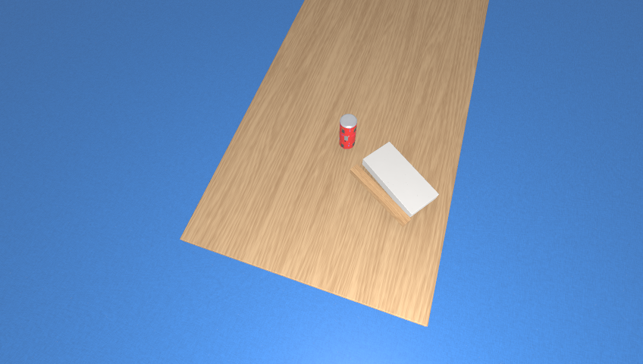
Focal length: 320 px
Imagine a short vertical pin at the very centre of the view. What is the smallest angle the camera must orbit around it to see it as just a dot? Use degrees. 24
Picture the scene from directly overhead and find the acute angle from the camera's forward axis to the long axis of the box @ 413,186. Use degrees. 31
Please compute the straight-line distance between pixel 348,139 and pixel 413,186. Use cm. 24.9
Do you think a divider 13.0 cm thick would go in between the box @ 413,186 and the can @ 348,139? No.
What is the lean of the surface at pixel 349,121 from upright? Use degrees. 89
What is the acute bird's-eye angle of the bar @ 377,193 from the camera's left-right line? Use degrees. 51
